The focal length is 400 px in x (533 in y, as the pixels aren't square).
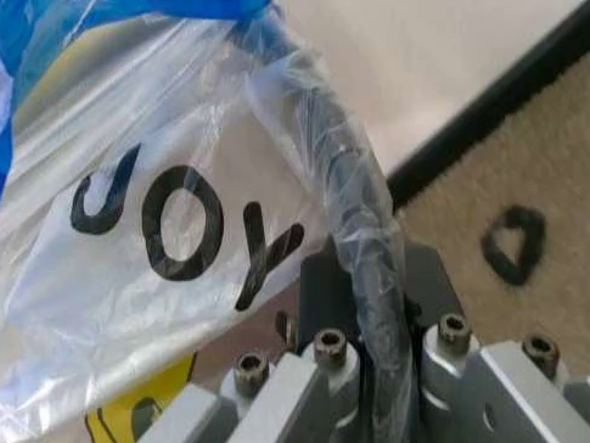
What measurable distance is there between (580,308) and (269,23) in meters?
0.381

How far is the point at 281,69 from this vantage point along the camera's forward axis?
0.104m

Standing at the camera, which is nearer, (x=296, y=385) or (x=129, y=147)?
(x=296, y=385)

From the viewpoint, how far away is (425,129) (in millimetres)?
453

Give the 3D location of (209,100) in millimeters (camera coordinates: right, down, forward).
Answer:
(-23, -25, 109)

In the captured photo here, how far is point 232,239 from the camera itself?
0.396ft

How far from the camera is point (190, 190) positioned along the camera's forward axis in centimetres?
11.7

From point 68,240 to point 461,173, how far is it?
449 millimetres

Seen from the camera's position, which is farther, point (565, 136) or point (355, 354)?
point (565, 136)

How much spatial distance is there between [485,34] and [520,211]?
0.145 meters

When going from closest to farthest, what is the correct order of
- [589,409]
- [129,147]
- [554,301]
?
[589,409]
[129,147]
[554,301]

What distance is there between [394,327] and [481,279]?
37.7cm

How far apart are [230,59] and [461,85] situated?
38.9 cm

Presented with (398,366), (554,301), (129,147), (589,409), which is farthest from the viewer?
(554,301)

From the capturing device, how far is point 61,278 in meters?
0.123

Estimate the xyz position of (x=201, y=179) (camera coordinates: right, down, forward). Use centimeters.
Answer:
(-2.7, -0.9, 11.6)

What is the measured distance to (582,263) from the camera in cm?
36.1

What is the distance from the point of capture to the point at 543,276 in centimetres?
38.1

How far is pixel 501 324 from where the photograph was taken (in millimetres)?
392

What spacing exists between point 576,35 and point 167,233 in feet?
1.553

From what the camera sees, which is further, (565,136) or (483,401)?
(565,136)

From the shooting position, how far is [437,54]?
15.69 inches

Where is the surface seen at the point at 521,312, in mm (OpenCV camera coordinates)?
(230, 69, 383)
